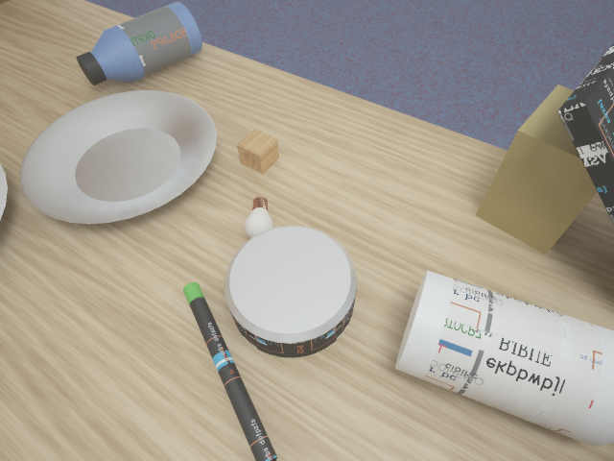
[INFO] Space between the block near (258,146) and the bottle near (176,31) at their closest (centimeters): 16 cm
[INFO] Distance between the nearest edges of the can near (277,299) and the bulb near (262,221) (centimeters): 1 cm
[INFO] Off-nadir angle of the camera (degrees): 36 degrees
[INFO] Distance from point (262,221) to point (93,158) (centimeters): 19 cm
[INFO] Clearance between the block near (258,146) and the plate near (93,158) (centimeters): 2 cm
